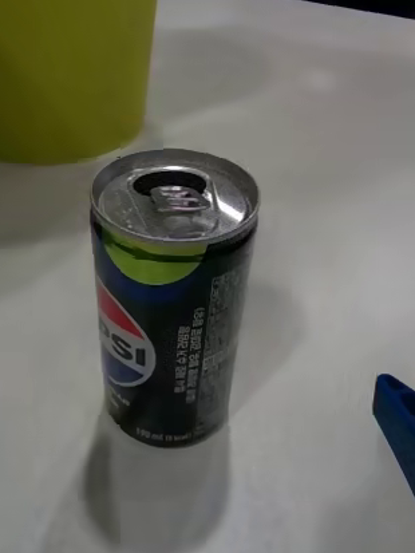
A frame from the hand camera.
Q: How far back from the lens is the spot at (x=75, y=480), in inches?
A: Maybe 7.7 in.
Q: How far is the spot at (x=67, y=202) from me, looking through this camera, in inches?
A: It's about 12.8 in away.
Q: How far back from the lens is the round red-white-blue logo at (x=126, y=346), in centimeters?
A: It's roughly 17.3 cm from the lens.
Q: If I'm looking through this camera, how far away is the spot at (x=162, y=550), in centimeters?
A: Around 18.0 cm.
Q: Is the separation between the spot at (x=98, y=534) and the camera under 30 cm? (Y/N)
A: Y
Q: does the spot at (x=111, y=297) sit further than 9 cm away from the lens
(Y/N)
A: Y
